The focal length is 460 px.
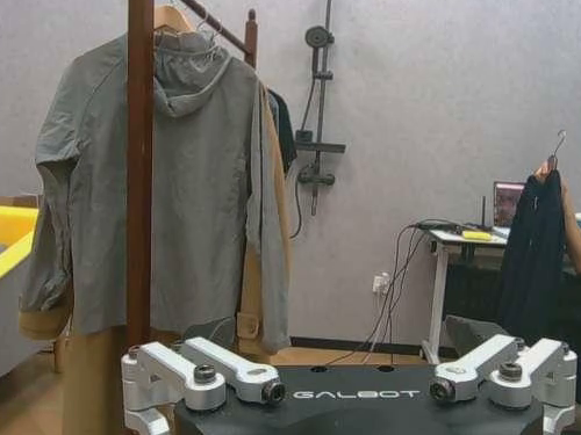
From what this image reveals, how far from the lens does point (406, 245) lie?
2423mm

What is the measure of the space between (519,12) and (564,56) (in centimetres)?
32.1

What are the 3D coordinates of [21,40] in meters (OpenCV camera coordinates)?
(-1.417, -0.940, 2.504)

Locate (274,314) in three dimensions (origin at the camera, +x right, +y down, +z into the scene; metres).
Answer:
(-0.029, 0.187, 0.883)

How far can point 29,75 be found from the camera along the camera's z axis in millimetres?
2523

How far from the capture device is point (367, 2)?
231.1 cm

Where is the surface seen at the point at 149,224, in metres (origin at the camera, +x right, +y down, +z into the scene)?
(-0.298, 0.015, 0.995)

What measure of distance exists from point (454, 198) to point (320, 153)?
753 mm

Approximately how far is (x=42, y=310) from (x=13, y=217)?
113.1cm

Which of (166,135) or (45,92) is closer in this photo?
(166,135)

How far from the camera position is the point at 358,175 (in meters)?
2.41

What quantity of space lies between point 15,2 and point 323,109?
1708 mm

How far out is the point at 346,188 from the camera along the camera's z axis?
2425 mm

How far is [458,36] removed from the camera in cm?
229.3

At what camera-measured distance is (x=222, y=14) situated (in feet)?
7.75

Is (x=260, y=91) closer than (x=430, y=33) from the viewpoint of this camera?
Yes

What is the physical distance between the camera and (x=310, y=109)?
2.39m

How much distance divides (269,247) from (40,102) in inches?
86.67

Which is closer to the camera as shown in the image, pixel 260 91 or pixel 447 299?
pixel 260 91

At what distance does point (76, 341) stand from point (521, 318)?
1293mm

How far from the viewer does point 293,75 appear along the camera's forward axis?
93.77 inches
